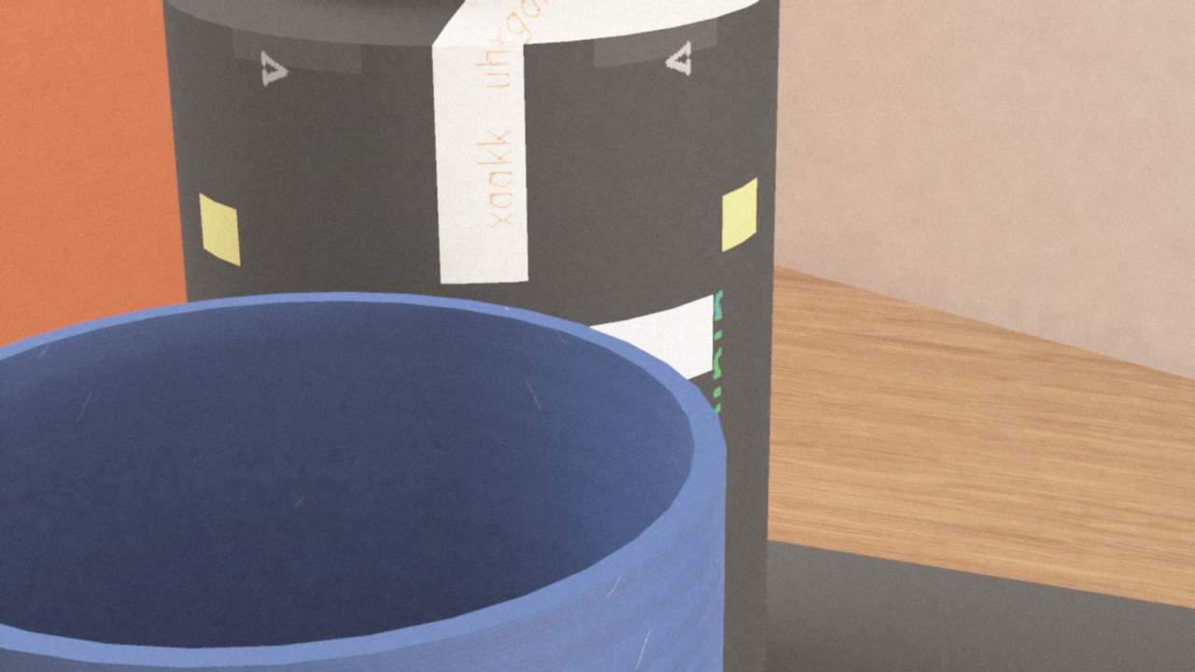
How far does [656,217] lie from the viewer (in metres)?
0.285

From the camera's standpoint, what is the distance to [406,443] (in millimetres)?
252

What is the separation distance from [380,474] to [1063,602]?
7.26 inches

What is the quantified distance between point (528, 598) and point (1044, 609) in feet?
0.769

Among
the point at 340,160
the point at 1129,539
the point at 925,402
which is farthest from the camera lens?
the point at 925,402

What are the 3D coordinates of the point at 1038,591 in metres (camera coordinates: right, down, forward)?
(0.083, 0.048, 0.400)

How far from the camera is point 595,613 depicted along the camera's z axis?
0.181m

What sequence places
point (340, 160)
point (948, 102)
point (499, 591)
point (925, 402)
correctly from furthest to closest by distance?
point (948, 102) → point (925, 402) → point (340, 160) → point (499, 591)

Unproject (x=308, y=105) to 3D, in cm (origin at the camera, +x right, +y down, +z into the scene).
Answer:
(-3.7, -3.0, 27.6)

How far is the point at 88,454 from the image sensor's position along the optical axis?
9.53 inches

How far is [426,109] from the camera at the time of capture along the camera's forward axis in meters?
0.271

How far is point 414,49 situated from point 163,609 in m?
0.076

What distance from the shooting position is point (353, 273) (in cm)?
28.2

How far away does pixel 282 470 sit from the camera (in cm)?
25.4

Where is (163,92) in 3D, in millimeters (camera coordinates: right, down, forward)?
(-844, -474, 4141)

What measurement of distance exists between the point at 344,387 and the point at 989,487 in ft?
11.247

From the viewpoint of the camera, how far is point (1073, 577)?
329.3 cm

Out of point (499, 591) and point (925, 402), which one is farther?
point (925, 402)

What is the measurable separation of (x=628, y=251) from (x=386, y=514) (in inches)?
2.06

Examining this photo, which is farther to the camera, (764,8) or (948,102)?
(948,102)

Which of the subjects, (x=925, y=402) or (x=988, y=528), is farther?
(x=925, y=402)

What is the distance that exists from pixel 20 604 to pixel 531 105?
0.088 m

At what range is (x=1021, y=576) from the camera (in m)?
3.297
